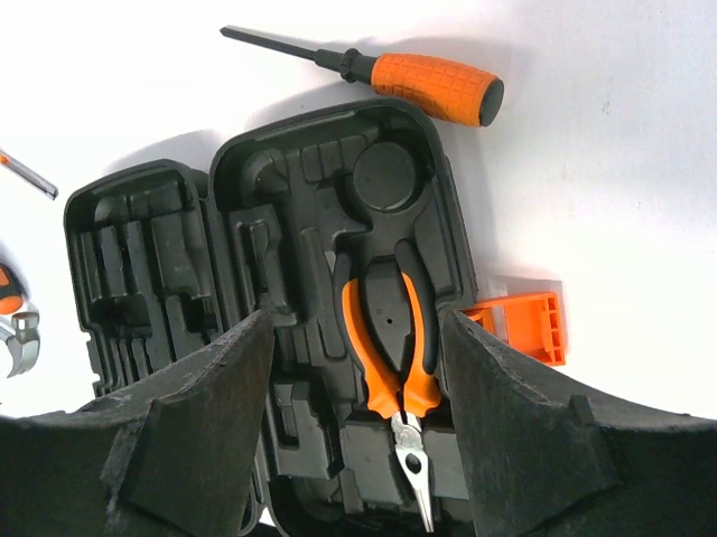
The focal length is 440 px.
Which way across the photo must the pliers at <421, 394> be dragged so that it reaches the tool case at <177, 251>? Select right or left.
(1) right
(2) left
(2)
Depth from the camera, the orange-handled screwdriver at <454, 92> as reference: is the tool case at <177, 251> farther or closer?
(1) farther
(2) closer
(1)
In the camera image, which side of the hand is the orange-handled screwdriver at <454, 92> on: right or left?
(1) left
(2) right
(2)
